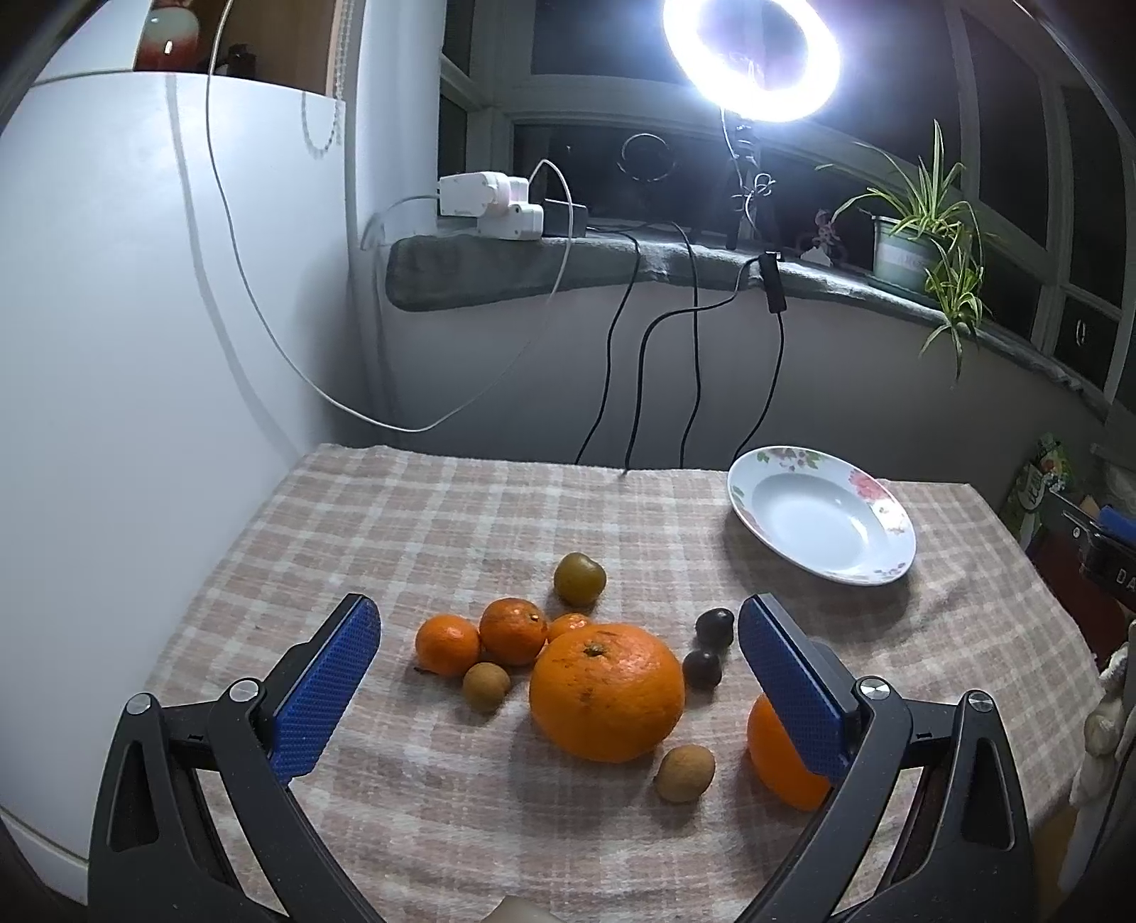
comparing the big orange at (608, 691) and the greenish fruit at (579, 579), the one that's actually smaller is the greenish fruit.
the white flowered plate at (823, 522) is the destination; in depth from the camera, the big orange at (608, 691) goes farther
For the white flowered plate at (823, 522) to get to the greenish fruit at (579, 579), it must be dragged across the image to the left.
